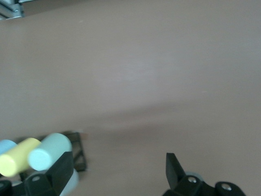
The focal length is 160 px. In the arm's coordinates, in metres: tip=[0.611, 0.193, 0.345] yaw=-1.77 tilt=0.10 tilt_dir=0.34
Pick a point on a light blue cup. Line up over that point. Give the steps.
Light blue cup: pixel (5, 146)
Going straight down, the gripper lands at: (132, 113)
Error right in the picture ~ -0.349 m
Error up in the picture ~ -0.076 m
Picture right, in the arm's axes = (cos(yaw), sin(yaw)) = (cos(-1.77), sin(-1.77)) = (-0.198, -0.980)
Picture up, in the arm's axes = (-sin(yaw), cos(yaw)) = (0.980, -0.198)
Move = error right * picture right + error up * picture up = -0.349 * (-0.198, -0.980) + (-0.076) * (0.980, -0.198) = (-0.005, 0.357) m
Goal = tip + move = (0.611, 0.193) + (-0.005, 0.357) = (0.606, 0.550) m
Distance to move = sqrt((-0.005)**2 + 0.357**2) = 0.357 m
Lined up to begin with (within 0.02 m)? 0.357 >= 0.02, so no
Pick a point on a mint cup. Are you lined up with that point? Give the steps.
Mint cup: pixel (49, 151)
Going straight down, the gripper lands at: (132, 113)
Error right in the picture ~ -0.196 m
Error up in the picture ~ -0.072 m
Picture right, in the arm's axes = (cos(yaw), sin(yaw)) = (cos(-1.77), sin(-1.77)) = (-0.198, -0.980)
Picture up, in the arm's axes = (-sin(yaw), cos(yaw)) = (0.980, -0.198)
Move = error right * picture right + error up * picture up = -0.196 * (-0.198, -0.980) + (-0.072) * (0.980, -0.198) = (-0.032, 0.206) m
Goal = tip + move = (0.611, 0.193) + (-0.032, 0.206) = (0.579, 0.399) m
Distance to move = sqrt((-0.032)**2 + 0.206**2) = 0.208 m
Lined up (within 0.02 m)? 0.208 >= 0.02, so no
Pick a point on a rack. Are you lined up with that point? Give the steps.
Rack: pixel (79, 151)
Going straight down, the gripper lands at: (132, 113)
Error right in the picture ~ -0.174 m
Error up in the picture ~ -0.122 m
Picture right, in the arm's axes = (cos(yaw), sin(yaw)) = (cos(-1.77), sin(-1.77)) = (-0.198, -0.980)
Picture up, in the arm's axes = (-sin(yaw), cos(yaw)) = (0.980, -0.198)
Move = error right * picture right + error up * picture up = -0.174 * (-0.198, -0.980) + (-0.122) * (0.980, -0.198) = (-0.085, 0.195) m
Goal = tip + move = (0.611, 0.193) + (-0.085, 0.195) = (0.526, 0.388) m
Distance to move = sqrt((-0.085)**2 + 0.195**2) = 0.213 m
Lined up (within 0.02 m)? 0.213 >= 0.02, so no
